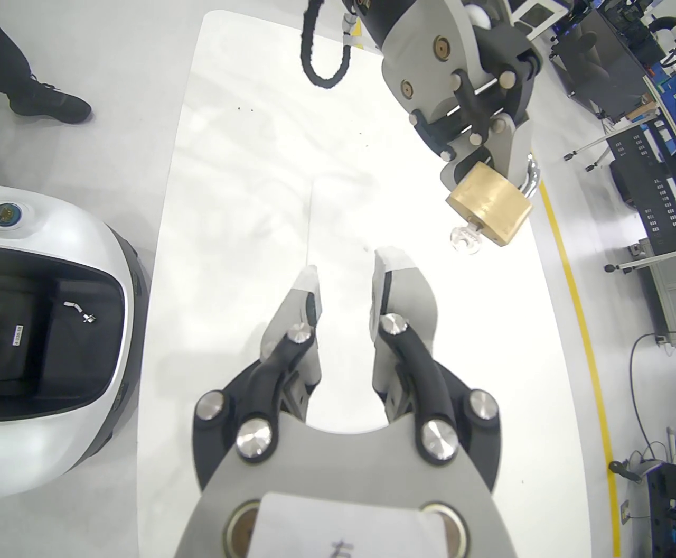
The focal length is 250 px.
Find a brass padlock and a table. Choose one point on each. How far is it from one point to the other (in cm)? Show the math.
Brass padlock: at (488, 210), depth ≈ 14.8 cm
Table: at (237, 211), depth ≈ 29.3 cm
Gap across the image ≈ 21.2 cm
Depth gap = 29.3 − 14.8 = 14.5 cm
Distance = √(gap across the image² + depth gap²) = √(21.2² + 14.5²) = 25.7 cm
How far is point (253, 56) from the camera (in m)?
0.362
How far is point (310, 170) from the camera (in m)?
0.342
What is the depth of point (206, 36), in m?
0.345
